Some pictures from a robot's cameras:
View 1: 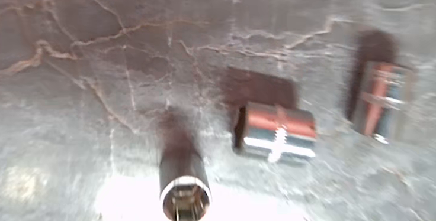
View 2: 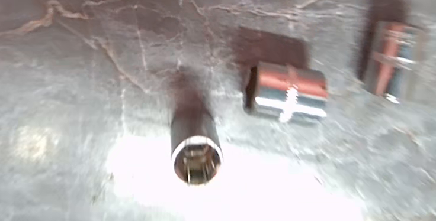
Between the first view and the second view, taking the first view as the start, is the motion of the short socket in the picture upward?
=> Yes.
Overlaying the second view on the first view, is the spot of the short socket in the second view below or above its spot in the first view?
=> Above.
